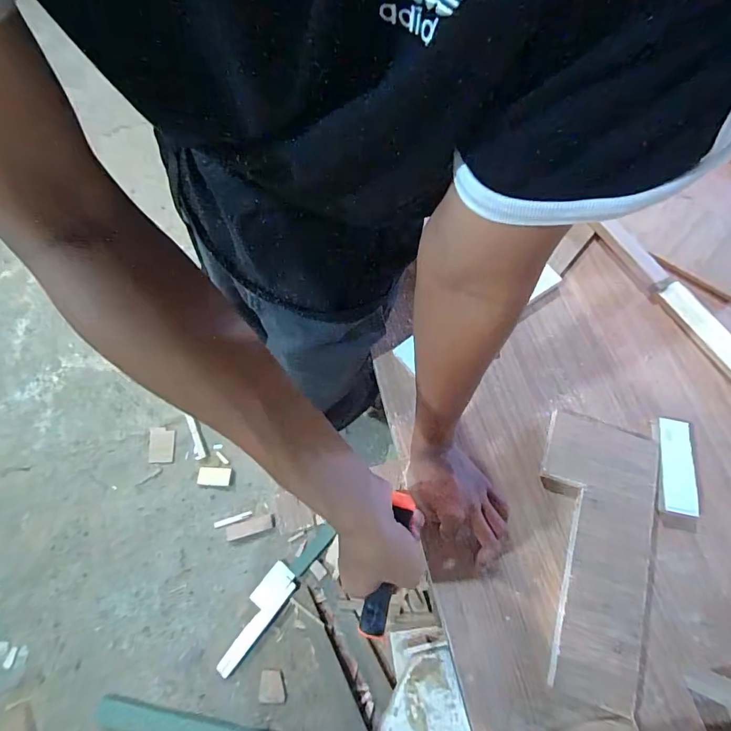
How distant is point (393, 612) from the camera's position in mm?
1108

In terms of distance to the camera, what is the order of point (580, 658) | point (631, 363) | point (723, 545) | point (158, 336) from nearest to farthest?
point (158, 336) < point (580, 658) < point (723, 545) < point (631, 363)

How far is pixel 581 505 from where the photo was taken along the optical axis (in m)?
0.48

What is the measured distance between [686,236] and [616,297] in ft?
0.48

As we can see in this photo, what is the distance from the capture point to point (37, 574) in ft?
3.71

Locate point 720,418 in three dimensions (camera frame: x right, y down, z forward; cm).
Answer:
(45.4, 6.8, 53.3)

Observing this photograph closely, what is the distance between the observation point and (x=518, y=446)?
20.70 inches

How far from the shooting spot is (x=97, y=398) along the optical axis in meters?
1.33

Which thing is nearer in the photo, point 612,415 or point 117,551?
point 612,415

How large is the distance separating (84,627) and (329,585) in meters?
0.64

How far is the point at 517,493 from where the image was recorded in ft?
1.65

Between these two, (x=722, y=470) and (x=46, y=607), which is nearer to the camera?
(x=722, y=470)

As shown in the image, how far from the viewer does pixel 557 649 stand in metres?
0.43

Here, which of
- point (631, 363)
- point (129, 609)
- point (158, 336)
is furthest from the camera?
point (129, 609)

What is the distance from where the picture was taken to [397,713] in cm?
42.4

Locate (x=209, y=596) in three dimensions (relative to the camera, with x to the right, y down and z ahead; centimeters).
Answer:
(-41.3, 61.3, 110.9)

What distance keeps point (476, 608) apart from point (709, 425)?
0.38 metres

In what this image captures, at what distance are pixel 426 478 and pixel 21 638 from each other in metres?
1.25

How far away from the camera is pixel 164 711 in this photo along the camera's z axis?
100.7 centimetres

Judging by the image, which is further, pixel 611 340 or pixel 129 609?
pixel 129 609

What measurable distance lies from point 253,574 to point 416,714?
31.77 inches

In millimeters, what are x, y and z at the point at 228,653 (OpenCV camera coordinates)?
(-341, 717, 1041)

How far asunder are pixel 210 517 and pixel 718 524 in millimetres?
1133
